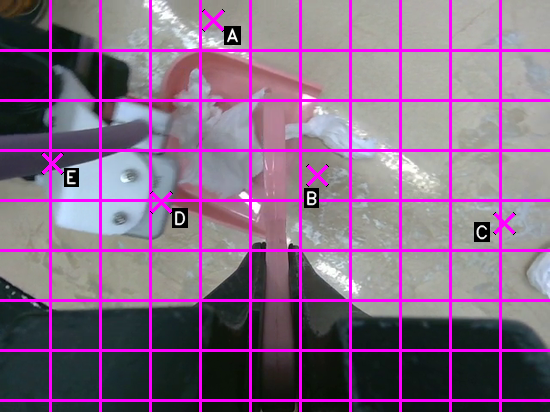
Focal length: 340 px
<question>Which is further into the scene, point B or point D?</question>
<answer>Point B.</answer>
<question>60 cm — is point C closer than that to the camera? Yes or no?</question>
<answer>Yes.</answer>
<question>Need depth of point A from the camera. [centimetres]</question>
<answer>29.4 cm.</answer>
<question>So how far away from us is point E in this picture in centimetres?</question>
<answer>7.4 cm.</answer>
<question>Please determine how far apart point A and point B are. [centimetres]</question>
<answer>16.4 cm.</answer>
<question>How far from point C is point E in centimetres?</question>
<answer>33.9 cm.</answer>
